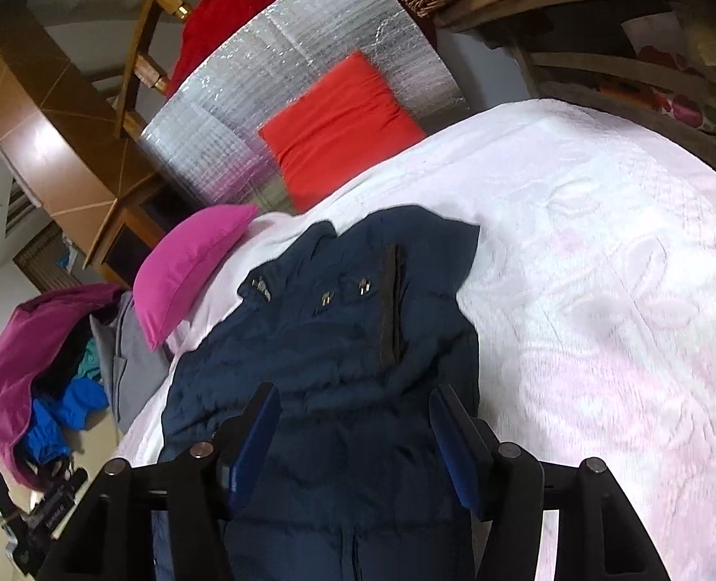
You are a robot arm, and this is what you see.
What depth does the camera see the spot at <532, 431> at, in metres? 0.158 m
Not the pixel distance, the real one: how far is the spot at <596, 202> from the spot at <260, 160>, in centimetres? 105.5 cm
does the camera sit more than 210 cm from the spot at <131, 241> no
